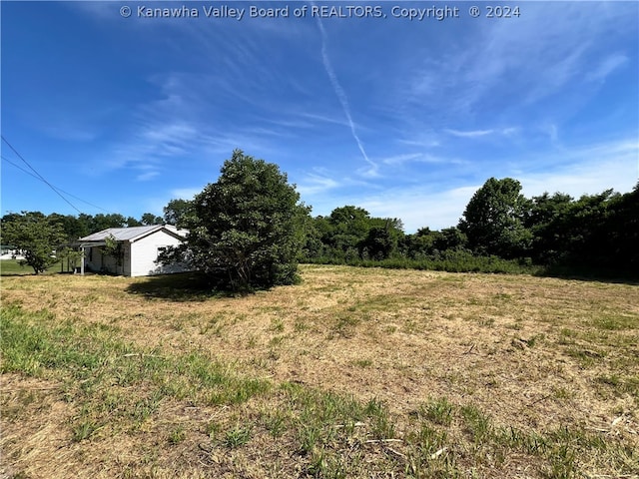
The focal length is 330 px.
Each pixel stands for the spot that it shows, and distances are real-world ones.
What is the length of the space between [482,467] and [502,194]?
23.9 meters

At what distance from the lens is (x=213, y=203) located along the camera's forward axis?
1110cm

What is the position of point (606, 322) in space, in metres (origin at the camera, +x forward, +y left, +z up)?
(6.45, -5.66, -1.64)

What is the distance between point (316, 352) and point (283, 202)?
706 centimetres

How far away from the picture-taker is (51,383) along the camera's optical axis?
10.4ft

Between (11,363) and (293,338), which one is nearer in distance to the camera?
(11,363)

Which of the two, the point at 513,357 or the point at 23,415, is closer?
the point at 23,415

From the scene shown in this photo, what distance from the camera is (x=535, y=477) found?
2.06 m

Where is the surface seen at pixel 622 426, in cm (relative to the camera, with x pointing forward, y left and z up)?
(276, -256, -158)

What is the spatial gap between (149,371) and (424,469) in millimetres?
2976

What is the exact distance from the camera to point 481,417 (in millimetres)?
2885

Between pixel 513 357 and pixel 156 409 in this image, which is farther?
pixel 513 357

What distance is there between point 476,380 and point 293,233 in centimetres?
821

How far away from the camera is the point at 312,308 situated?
28.4ft

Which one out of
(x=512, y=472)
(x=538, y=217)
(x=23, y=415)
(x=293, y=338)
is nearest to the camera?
(x=512, y=472)

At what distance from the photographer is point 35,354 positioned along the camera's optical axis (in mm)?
3879

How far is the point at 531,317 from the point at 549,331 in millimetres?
1223

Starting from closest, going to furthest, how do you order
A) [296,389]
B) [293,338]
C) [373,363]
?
[296,389] → [373,363] → [293,338]

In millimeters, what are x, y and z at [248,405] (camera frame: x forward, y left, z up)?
(2943, 642, -1495)

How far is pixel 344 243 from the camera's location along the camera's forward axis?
85.8ft

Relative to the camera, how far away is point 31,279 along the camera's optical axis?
14250mm

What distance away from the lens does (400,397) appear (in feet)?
11.0

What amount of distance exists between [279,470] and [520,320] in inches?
256
